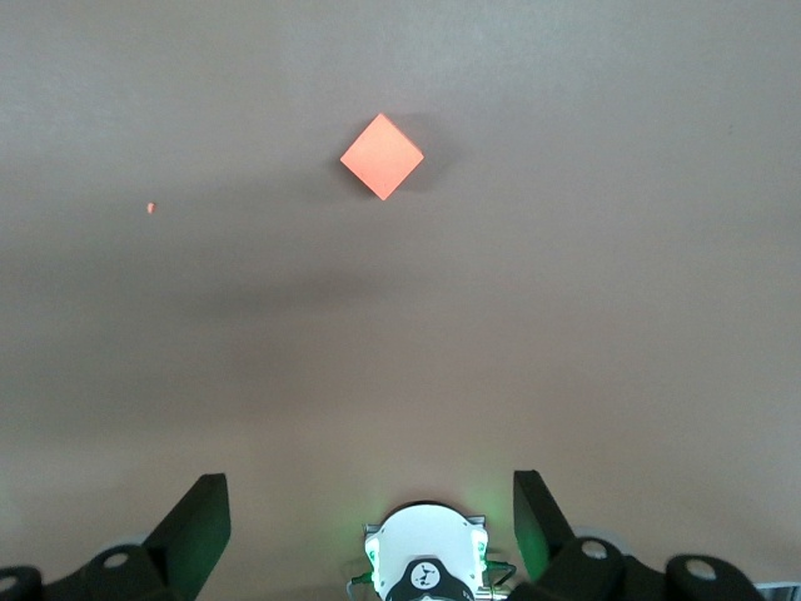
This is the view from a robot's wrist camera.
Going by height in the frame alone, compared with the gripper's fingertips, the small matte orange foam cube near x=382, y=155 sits higher.
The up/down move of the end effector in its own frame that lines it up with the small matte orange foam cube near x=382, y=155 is 0.166 meters up.
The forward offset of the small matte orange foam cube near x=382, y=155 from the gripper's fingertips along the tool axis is 0.333 meters.
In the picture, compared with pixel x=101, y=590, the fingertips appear higher.
